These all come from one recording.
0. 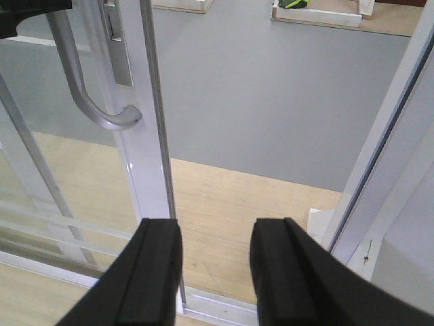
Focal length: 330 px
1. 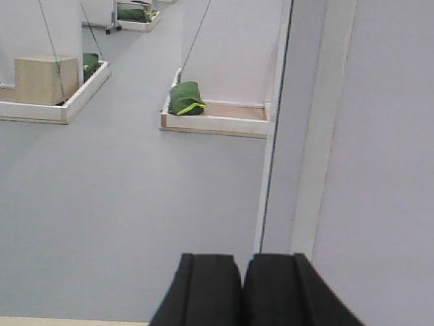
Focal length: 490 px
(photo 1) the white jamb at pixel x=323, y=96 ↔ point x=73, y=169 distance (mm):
1941
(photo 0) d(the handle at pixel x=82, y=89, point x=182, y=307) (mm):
817
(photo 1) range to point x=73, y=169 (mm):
2286
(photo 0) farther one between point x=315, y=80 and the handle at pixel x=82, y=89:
point x=315, y=80
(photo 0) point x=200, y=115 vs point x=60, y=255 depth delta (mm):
683
